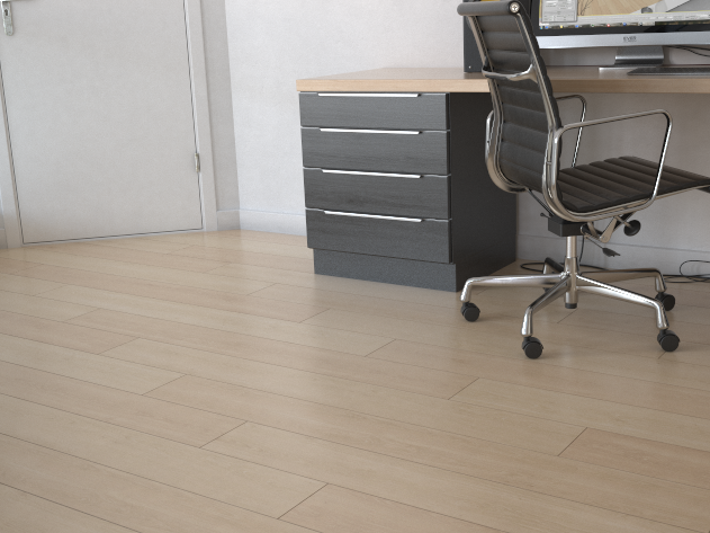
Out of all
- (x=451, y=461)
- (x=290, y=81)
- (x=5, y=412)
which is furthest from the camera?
(x=290, y=81)

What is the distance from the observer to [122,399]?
2685mm

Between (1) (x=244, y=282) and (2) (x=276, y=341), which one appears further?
(1) (x=244, y=282)

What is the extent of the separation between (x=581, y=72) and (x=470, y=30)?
0.45 metres

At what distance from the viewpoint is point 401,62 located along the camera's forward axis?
13.4 feet

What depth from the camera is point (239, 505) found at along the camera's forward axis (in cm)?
208

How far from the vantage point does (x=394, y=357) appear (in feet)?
9.57

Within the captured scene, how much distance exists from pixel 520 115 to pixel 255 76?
1.84m

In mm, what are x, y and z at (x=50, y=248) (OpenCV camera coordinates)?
(-1395, -82, 4540)

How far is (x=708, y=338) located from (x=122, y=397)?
1703 mm

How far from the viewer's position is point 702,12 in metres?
3.27

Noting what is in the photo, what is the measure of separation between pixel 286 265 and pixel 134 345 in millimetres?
1037

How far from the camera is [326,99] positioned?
3.62 metres

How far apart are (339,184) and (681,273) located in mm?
1269

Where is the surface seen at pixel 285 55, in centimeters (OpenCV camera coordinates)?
(-31, -93, 441)

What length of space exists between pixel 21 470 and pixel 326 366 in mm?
920

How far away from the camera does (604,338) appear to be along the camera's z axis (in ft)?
9.86

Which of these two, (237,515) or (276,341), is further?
(276,341)

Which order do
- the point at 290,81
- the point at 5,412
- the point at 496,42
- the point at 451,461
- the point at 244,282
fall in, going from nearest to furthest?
1. the point at 451,461
2. the point at 5,412
3. the point at 496,42
4. the point at 244,282
5. the point at 290,81

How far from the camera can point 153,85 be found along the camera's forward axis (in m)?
4.55

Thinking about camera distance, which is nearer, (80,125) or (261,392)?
(261,392)

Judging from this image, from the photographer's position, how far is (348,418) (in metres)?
2.49

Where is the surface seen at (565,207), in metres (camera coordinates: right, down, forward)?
(0.58, -0.16, 2.78)
